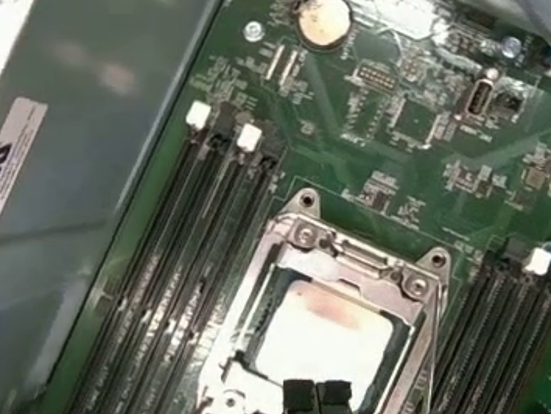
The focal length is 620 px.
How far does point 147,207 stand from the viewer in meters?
0.244

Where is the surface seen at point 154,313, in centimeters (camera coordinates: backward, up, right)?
(-24.3, -4.1, -4.7)

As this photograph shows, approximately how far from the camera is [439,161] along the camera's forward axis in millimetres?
240

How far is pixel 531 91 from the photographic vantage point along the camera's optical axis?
23.8 cm

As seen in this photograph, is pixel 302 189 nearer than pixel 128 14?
No

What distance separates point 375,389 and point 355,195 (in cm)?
7.4

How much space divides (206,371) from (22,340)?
0.228 ft

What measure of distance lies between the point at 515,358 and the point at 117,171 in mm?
164

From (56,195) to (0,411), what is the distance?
0.100m

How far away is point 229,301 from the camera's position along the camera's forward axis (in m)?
0.242

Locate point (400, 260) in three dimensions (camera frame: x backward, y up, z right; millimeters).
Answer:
(-236, -20, 47)

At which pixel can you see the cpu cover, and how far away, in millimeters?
(411, 285), 234 millimeters

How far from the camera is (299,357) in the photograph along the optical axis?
0.235m

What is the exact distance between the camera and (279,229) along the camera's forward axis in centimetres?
24.0

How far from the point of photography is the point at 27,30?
3.81 inches

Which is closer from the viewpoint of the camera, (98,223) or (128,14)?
(128,14)

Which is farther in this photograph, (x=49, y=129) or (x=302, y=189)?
(x=302, y=189)

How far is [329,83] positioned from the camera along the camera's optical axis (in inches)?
9.44
